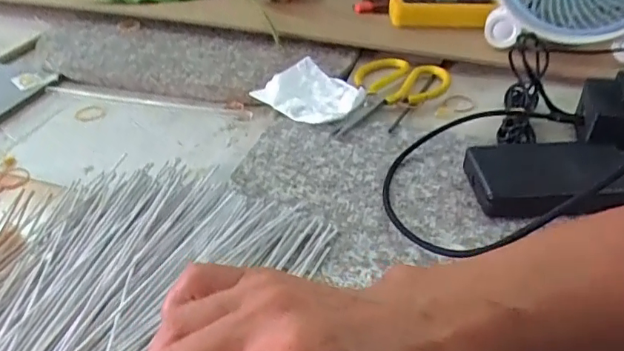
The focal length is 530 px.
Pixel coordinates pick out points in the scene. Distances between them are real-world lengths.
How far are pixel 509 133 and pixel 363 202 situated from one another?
0.530 feet

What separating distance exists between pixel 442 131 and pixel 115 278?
1.060ft

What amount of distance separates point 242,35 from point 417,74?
10.11 inches

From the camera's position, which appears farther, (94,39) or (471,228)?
(94,39)

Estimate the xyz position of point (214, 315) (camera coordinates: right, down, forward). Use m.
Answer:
(-0.043, 0.061, 0.231)

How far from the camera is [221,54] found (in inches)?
27.15

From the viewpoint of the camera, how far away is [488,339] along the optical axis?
0.840 feet

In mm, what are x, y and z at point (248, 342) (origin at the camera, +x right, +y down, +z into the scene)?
(-25, 67, 211)

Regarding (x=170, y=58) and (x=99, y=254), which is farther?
(x=170, y=58)

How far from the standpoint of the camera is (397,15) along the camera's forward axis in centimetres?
78.9

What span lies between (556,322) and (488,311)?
3.8cm

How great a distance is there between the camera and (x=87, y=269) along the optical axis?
1.189 feet

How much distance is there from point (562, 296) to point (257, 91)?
1.341 ft

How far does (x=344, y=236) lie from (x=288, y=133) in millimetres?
159

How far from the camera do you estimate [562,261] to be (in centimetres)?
27.8

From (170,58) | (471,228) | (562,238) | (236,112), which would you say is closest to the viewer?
(562,238)

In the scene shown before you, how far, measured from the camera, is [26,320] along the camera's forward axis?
1.081ft

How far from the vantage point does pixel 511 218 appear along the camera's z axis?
42.4 cm

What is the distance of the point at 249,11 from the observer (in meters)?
0.741

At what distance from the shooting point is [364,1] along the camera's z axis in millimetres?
791

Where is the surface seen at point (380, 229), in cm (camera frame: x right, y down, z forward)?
(5.5, 4.3, 42.3)

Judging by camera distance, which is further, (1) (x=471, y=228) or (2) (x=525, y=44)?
(2) (x=525, y=44)

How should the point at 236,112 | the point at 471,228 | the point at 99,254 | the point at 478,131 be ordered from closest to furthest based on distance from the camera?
1. the point at 99,254
2. the point at 471,228
3. the point at 478,131
4. the point at 236,112
